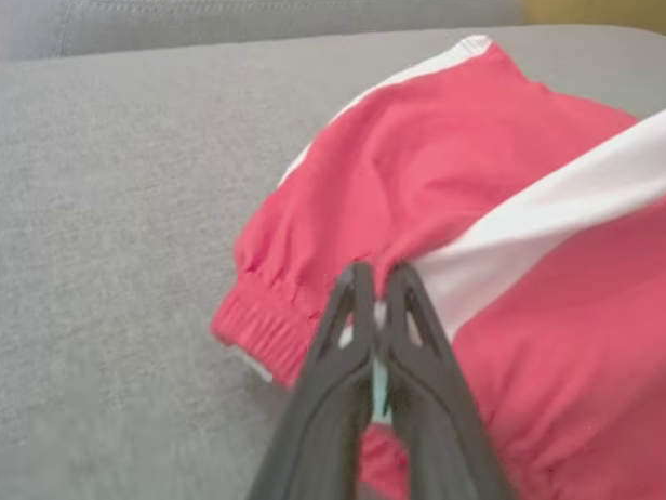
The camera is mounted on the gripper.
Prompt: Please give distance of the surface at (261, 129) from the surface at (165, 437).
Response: about 15.9 centimetres

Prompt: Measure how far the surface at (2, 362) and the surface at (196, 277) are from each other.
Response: about 6.5 centimetres

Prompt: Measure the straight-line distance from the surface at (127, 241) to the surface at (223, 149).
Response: about 6.9 centimetres

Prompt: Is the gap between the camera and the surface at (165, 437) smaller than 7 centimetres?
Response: nope

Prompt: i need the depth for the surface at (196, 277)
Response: about 20.1 centimetres

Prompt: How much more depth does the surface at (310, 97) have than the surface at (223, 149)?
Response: about 4.3 centimetres

